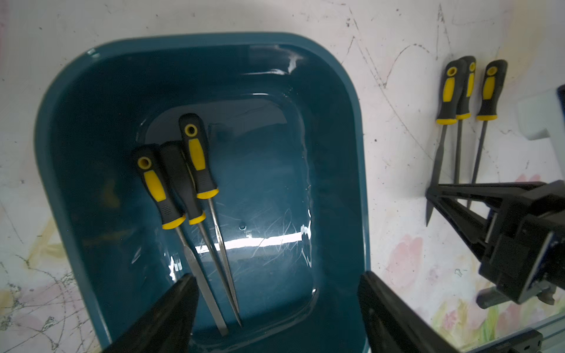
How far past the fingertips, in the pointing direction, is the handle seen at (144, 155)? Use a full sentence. Projected onto the approach axis, the distance from the fingertips to the handle seen at (144, 155) comes to 7 cm.
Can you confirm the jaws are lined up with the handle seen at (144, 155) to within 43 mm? no
